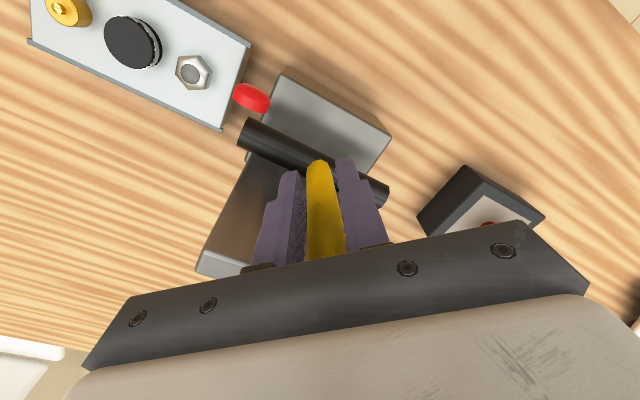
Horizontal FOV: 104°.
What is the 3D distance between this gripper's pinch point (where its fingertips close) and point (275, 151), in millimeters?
74

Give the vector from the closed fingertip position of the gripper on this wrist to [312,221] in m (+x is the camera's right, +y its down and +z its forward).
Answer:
(-0.004, 0.025, -0.007)

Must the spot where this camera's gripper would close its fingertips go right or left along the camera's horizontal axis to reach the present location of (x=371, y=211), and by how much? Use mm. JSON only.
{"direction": "right", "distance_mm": 20}

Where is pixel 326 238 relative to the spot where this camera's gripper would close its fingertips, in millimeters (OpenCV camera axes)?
(3, 32, -26)

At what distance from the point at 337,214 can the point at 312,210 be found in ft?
0.05

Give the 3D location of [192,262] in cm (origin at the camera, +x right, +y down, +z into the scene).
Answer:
(-23.6, 11.6, 46.5)

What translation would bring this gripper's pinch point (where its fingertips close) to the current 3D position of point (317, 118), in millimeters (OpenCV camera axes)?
(-3, -68, 96)

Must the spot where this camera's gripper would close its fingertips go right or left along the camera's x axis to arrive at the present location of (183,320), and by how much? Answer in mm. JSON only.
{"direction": "left", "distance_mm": 34}

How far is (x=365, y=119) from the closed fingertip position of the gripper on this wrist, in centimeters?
13.5

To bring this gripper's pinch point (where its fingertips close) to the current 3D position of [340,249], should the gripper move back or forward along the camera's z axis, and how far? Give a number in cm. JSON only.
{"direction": "back", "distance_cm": 3.1}

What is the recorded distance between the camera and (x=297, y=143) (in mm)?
217

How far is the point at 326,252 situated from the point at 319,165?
4.14 inches

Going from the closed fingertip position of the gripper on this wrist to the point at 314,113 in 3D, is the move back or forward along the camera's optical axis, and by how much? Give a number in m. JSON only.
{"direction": "forward", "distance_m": 0.094}

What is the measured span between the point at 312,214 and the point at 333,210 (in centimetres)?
1.3

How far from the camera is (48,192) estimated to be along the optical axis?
14.82 inches

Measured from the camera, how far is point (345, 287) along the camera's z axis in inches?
2.29

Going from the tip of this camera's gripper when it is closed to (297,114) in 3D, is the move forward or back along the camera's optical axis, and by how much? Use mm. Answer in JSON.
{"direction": "forward", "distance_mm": 94}

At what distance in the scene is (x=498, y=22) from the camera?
0.28 meters

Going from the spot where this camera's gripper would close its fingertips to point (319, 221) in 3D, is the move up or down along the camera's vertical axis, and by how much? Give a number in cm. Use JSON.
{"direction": "down", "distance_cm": 2.5}

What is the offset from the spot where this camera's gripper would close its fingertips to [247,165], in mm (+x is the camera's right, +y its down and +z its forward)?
(-66, -19, 77)
